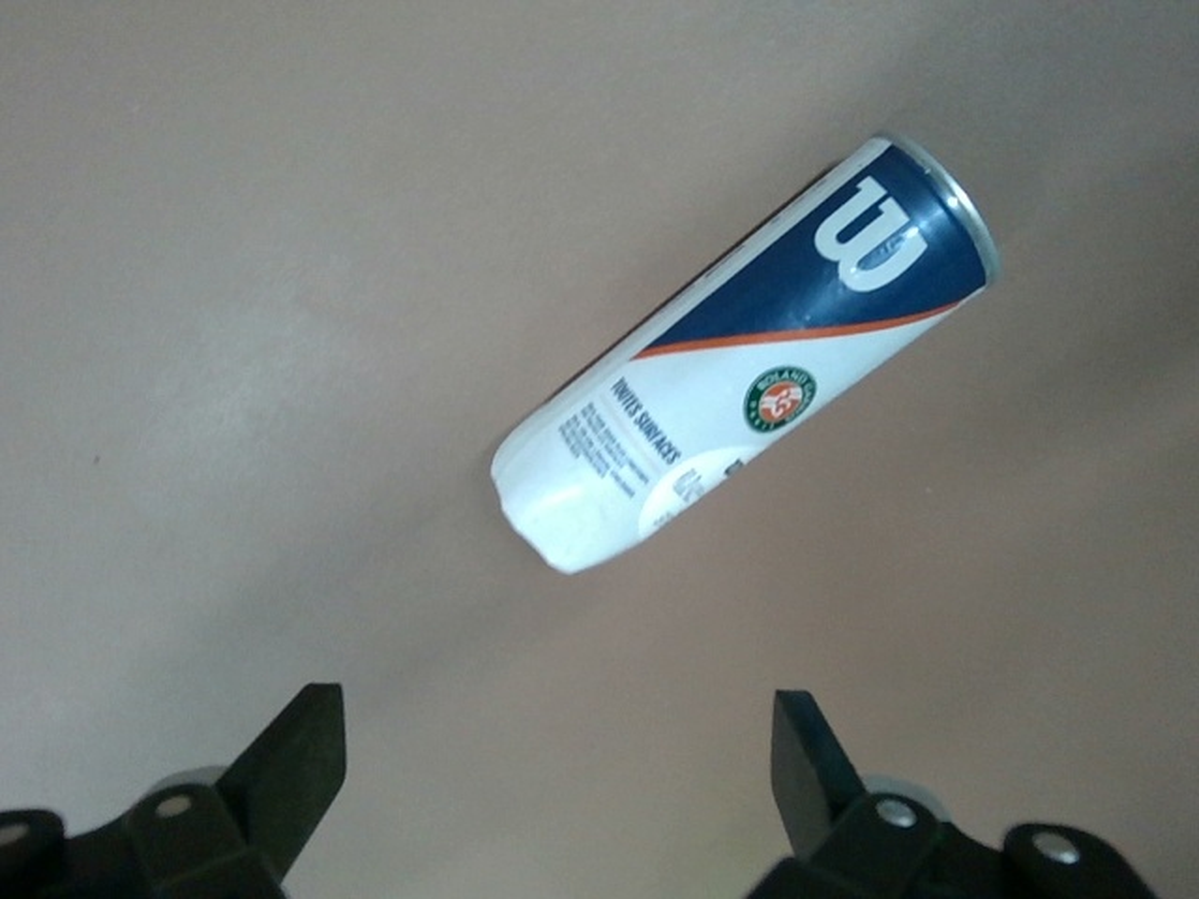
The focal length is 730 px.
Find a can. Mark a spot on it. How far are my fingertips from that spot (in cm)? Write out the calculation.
Where the fingertips would meet: pixel (559, 731), depth ≈ 16.4 cm
Can: pixel (881, 248), depth ≈ 25.7 cm
Forward = object depth - fingertip depth = 25.7 - 16.4 = 9.3 cm
Right of the fingertips ≈ 10.8 cm
Down from the fingertips ≈ -13.7 cm
Straight-line distance = √(forward² + right² + down²) = √(9.3² + 10.8² + (-13.7)²) = 19.8 cm
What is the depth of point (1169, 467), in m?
0.364
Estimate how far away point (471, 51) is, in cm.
29.6
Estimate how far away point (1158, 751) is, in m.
0.432
